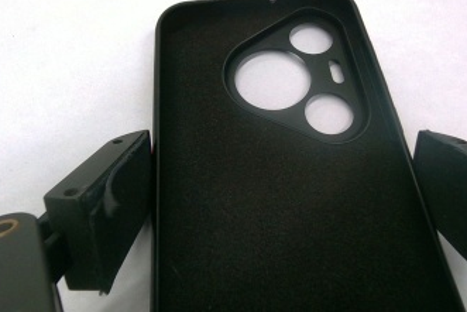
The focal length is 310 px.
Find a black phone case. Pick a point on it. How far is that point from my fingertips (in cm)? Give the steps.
Where the fingertips would meet: pixel (276, 148), depth ~ 11.2 cm
Black phone case: pixel (296, 230), depth ~ 8.4 cm
Ahead = object depth - fingertip depth = 8.4 - 11.2 = -2.8 cm
Right of the fingertips ~ 0.3 cm
Down from the fingertips ~ 2.2 cm
Straight-line distance = sqrt(ahead**2 + right**2 + down**2) = sqrt((-2.8)**2 + 0.3**2 + 2.2**2) = 3.6 cm
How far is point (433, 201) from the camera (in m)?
0.081
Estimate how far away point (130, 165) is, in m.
0.077
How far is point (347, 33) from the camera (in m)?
0.114
